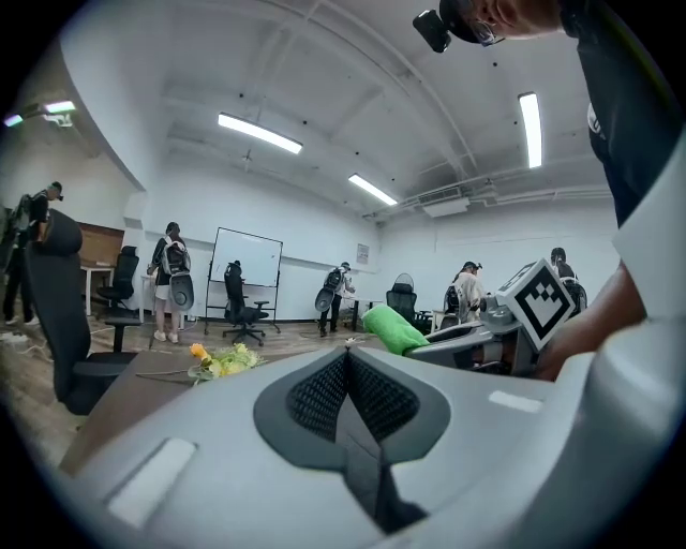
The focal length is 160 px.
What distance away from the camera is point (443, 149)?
203.7cm

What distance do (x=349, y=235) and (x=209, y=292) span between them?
3.45 m

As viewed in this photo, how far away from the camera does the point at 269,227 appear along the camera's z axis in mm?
3045

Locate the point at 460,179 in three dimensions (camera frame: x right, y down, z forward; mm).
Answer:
(2282, -1799, 2576)

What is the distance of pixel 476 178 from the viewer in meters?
2.09

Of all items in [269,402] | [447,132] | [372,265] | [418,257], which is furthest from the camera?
[372,265]

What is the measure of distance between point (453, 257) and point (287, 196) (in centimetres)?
390.8

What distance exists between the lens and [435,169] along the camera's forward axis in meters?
2.66

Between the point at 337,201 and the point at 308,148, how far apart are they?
1.55 m

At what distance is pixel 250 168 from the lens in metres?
2.67

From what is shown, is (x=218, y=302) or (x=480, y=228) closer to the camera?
(x=218, y=302)

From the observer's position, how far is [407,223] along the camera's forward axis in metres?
4.26

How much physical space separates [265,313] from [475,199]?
426.6cm

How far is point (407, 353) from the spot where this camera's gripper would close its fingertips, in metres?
0.10

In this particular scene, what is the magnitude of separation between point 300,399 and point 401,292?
2.84 metres

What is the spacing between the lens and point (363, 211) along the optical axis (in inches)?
170.80

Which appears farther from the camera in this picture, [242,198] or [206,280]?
[242,198]

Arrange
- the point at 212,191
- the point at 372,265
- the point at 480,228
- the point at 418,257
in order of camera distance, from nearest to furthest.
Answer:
1. the point at 212,191
2. the point at 480,228
3. the point at 418,257
4. the point at 372,265

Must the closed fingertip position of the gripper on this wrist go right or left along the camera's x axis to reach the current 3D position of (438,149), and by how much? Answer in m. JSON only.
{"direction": "right", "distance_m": 1.592}

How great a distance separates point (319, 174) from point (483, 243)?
372.4cm

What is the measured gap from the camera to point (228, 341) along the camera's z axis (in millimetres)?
1897

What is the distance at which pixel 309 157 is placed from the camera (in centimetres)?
262.1

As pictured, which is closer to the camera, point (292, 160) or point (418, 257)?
point (292, 160)

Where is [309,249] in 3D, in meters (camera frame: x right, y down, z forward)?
(-0.827, -0.465, 3.589)

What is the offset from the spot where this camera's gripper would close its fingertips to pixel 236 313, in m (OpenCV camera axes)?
(-1.481, 0.540, 1.787)

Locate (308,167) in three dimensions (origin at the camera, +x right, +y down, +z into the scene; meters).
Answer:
(-0.755, -2.051, 2.891)

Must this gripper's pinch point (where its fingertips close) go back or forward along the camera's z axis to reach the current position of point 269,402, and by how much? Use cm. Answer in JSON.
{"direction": "back", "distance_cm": 5.5}
